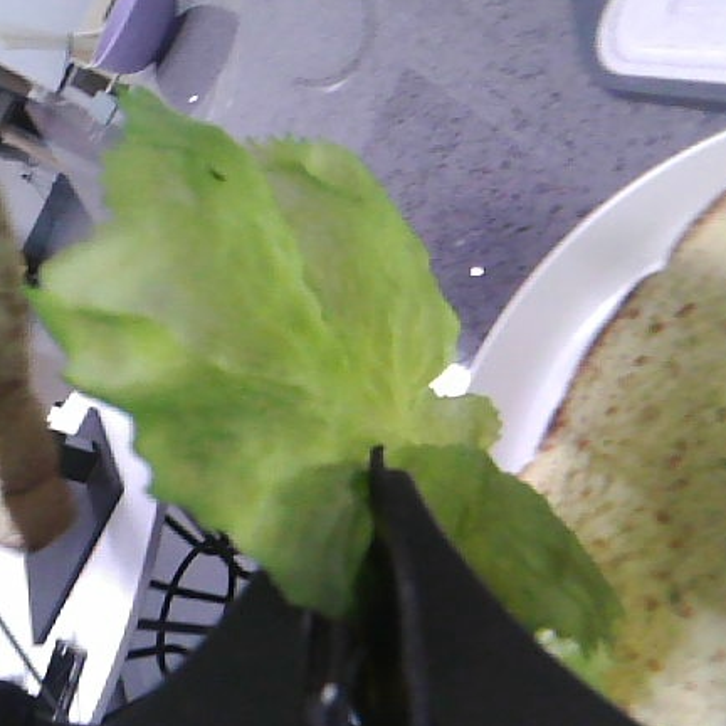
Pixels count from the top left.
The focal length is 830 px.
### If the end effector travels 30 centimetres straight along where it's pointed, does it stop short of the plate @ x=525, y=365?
No.

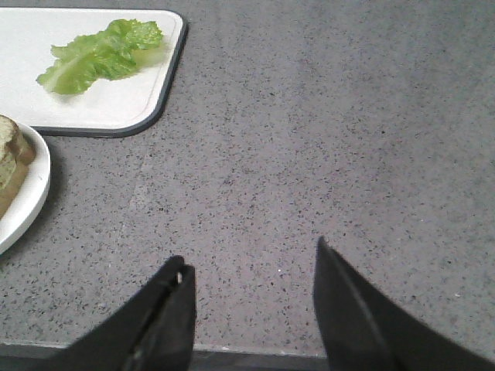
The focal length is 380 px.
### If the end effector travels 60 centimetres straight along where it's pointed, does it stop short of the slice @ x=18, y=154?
No.

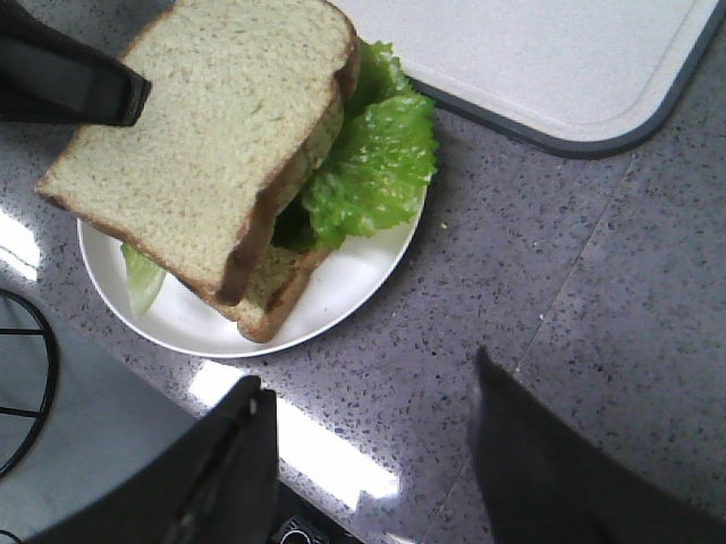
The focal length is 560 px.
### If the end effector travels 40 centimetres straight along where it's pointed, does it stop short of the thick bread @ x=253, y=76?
No.

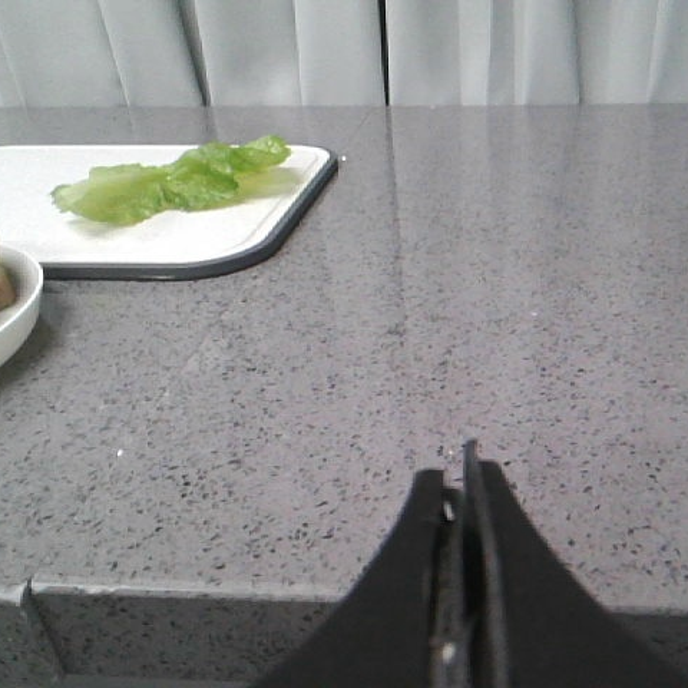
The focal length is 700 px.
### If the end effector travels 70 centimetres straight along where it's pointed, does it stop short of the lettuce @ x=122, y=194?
No.

